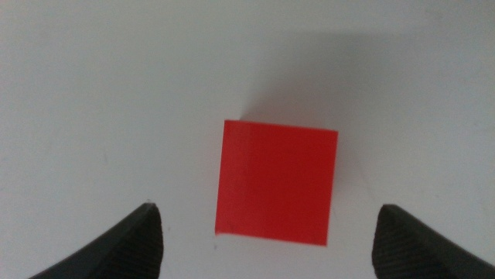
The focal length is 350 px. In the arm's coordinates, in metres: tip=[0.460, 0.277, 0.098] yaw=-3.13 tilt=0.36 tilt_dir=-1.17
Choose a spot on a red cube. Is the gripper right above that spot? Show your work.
Red cube: at (277, 165)
Going straight down, the gripper lands at: (274, 207)
Error right in the image ≈ 0.001 m
Error up in the image ≈ 0.019 m
Image right, in the arm's axes = (cos(yaw), sin(yaw)) = (cos(-3.13), sin(-3.13)) = (-1.000, -0.012)
Image up, in the arm's axes = (-sin(yaw), cos(yaw)) = (0.012, -1.000)
Move = error right × image right + error up × image up = 0.001 × (-1.000, -0.012) + 0.019 × (0.012, -1.000) = (-0.001, -0.019) m
Target = tip + move = (0.460, 0.277) + (-0.001, -0.019) = (0.459, 0.258) m
Distance to move = √((-0.001)² + (-0.019)²) = 0.019 m
Lined up (within 0.02 m)? 0.019 < 0.02, so yes
